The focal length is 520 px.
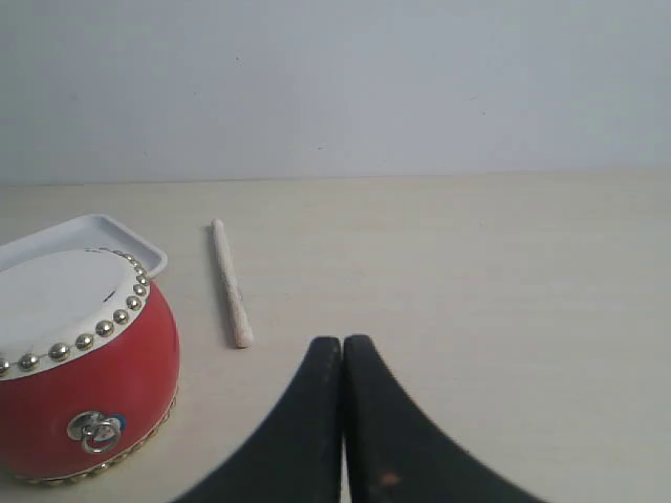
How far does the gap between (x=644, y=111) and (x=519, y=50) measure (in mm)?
165

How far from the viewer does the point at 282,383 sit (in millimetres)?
383

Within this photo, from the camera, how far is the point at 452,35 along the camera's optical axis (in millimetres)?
584

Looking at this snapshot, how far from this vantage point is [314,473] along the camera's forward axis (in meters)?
0.067

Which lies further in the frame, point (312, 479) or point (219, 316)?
point (219, 316)

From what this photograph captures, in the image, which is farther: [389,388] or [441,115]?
[441,115]

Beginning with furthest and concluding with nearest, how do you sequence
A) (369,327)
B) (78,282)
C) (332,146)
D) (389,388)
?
(332,146) > (369,327) > (78,282) > (389,388)

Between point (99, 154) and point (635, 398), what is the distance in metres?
0.691

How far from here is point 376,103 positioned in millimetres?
639

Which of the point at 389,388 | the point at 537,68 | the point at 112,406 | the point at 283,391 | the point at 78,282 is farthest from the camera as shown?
the point at 537,68

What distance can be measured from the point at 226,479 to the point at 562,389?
1.128 ft

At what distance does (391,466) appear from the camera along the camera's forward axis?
0.068 metres

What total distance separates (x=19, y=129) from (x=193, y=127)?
0.252 meters

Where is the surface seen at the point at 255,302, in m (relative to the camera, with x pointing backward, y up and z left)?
(-0.471, -0.065, 0.072)

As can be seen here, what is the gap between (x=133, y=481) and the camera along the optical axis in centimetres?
32.3

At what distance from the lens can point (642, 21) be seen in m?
0.551

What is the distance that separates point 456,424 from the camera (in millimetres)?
338

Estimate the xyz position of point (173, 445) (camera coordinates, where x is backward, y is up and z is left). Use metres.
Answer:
(-0.343, -0.142, 0.105)

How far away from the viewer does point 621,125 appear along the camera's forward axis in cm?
61.6

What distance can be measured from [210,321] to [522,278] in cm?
28.2

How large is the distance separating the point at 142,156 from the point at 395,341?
48.5cm

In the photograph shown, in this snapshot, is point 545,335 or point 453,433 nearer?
point 453,433

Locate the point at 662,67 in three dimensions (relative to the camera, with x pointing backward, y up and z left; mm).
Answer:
(-574, 180, -361)
